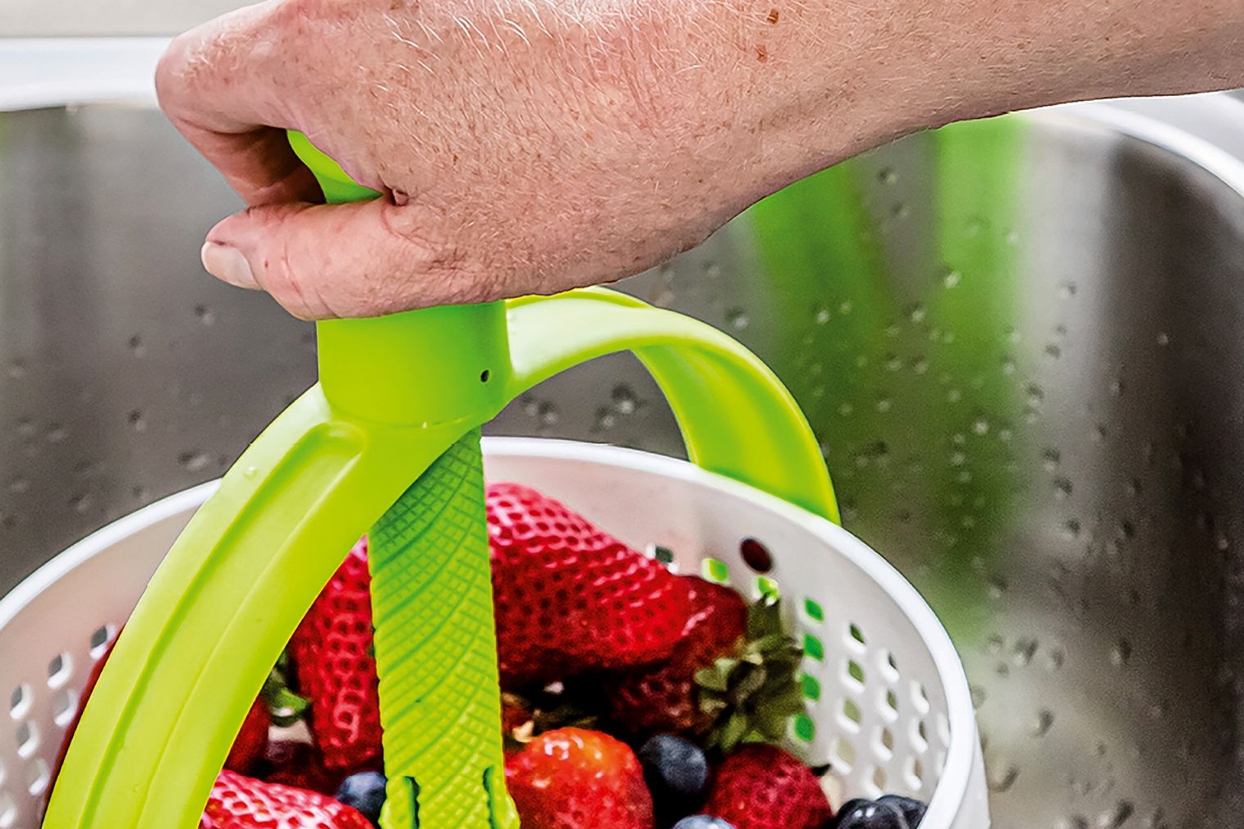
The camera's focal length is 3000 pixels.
Q: Sanity check: how long is the red strawberry @ [341, 667] really?
[A] 54 millimetres [B] 36 millimetres [C] 81 millimetres
A: [A]
Q: Camera distance of the textured grip @ [439, 674]?
[A] 629 millimetres [B] 245 millimetres [C] 393 millimetres
A: [A]
Q: Find the depth of the red strawberry @ [341, 667].
[A] 192 millimetres [B] 98 millimetres [C] 375 millimetres [D] 732 millimetres
A: [D]
